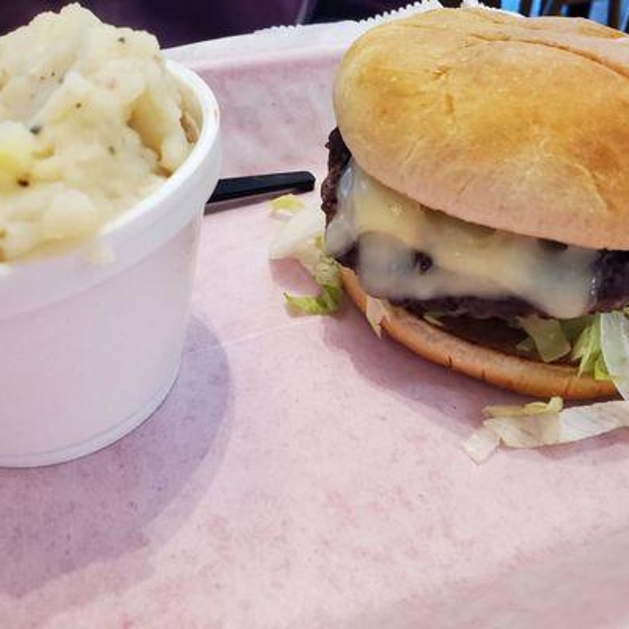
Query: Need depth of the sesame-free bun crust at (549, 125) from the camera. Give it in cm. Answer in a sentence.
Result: That's 30.5 centimeters.
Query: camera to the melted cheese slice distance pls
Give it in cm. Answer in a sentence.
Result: It's 32.4 centimeters away.
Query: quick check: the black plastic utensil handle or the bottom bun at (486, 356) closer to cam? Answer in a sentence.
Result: The bottom bun is closer to the camera.
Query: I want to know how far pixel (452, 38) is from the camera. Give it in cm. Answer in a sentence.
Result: That's 34.2 centimeters.
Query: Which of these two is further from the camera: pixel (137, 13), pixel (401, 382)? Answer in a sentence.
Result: My answer is pixel (137, 13).
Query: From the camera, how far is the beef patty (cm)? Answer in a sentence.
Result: It's about 31.8 centimeters away.
